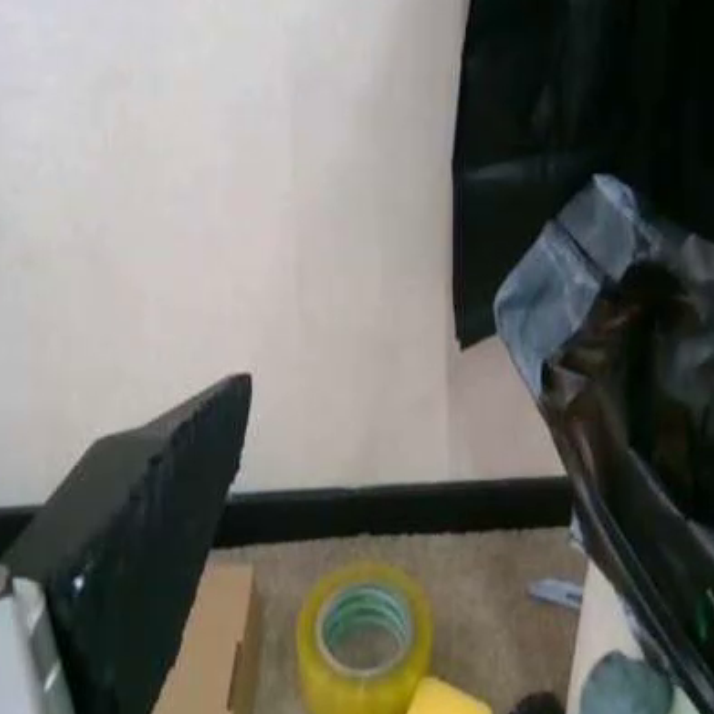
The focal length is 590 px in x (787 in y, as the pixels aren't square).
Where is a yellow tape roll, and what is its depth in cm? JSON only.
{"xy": [357, 703], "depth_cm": 49.0}
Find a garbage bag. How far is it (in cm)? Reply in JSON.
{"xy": [632, 68], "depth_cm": 47.1}
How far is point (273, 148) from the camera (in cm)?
49.8
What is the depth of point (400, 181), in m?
0.522
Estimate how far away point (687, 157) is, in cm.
48.3
